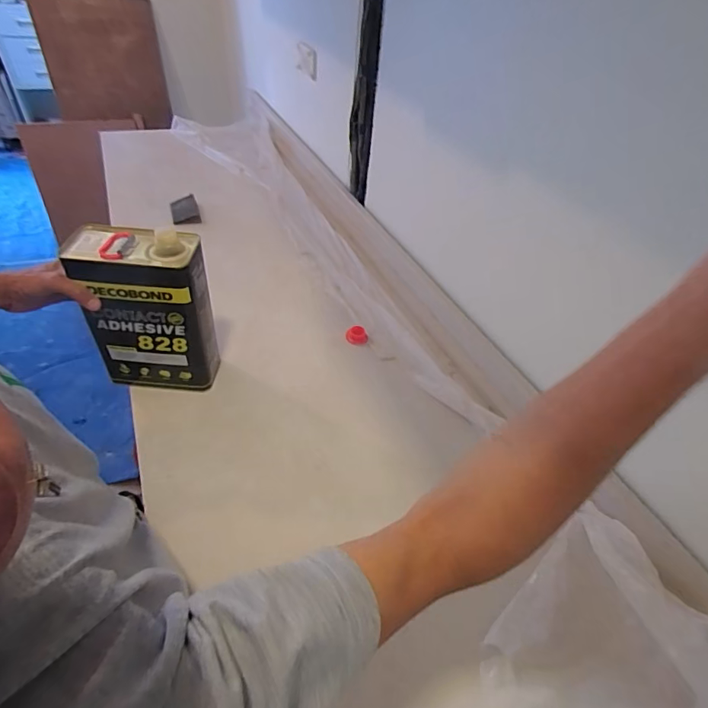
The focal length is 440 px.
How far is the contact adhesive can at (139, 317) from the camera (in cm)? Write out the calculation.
Edge pixels: (139, 228), (139, 386)
Physical size ≈ 24.2 cm
Size in pixels = 386 − 228 = 158 px
Depth = focal length × physical size ÷ size in pixels = 440 × 24.2 ÷ 158 = 67.4 cm
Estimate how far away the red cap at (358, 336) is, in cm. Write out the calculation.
Edge pixels: (345, 336), (368, 336)
Physical size ≈ 4.5 cm
Size in pixels = 368 − 345 = 23 px
Depth = focal length × physical size ÷ size in pixels = 440 × 4.5 ÷ 23 = 86.1 cm
